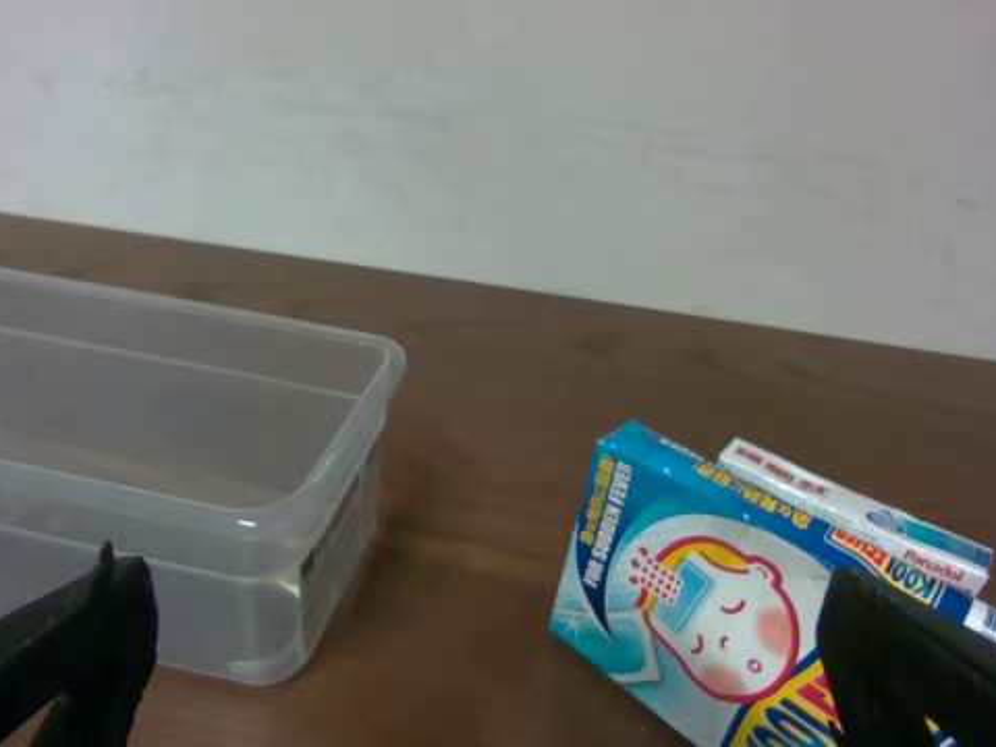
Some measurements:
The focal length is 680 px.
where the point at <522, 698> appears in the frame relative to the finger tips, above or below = below
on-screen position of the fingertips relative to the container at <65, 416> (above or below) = below
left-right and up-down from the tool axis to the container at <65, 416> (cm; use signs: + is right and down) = -22.9, 10.2
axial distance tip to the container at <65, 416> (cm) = 24.6
